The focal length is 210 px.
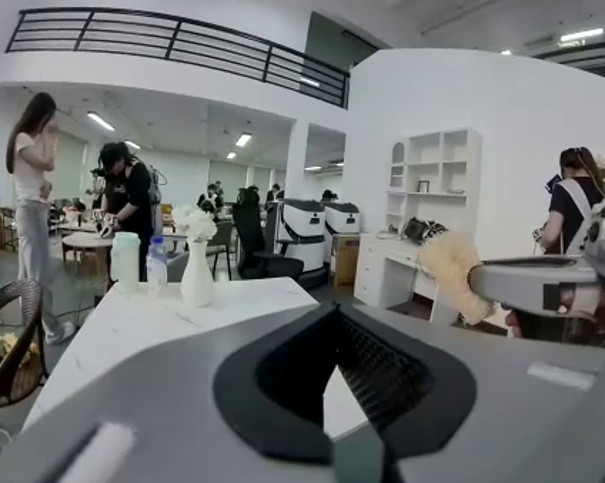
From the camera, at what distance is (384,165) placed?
275.4 centimetres

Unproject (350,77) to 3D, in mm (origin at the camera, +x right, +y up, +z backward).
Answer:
(878, 3211, -3393)

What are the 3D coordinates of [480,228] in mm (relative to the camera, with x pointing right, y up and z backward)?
(1684, 59, -1662)

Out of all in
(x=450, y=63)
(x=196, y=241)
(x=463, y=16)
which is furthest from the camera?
(x=463, y=16)

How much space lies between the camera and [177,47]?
224.9 centimetres

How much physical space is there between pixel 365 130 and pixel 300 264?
2418mm

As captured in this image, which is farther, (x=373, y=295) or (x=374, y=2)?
(x=374, y=2)

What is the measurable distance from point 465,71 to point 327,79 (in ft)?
9.313

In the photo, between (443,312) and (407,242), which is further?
(407,242)

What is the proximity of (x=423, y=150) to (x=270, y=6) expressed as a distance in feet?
12.827

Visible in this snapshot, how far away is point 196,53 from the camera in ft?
7.784

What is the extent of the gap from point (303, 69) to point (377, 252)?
357.4 centimetres

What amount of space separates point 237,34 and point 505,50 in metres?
6.939

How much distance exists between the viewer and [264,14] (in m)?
2.594

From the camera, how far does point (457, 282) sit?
0.159 metres

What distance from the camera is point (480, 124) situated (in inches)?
59.22

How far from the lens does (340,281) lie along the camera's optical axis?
2.786m

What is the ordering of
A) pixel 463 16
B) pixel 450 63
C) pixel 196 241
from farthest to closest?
pixel 463 16
pixel 450 63
pixel 196 241

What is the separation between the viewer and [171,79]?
7.438 feet

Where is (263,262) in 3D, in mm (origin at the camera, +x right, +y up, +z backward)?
(-331, -184, -1850)

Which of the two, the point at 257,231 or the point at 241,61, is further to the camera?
the point at 241,61

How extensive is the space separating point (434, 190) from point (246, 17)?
4.176 metres

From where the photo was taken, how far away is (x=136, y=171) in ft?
5.094
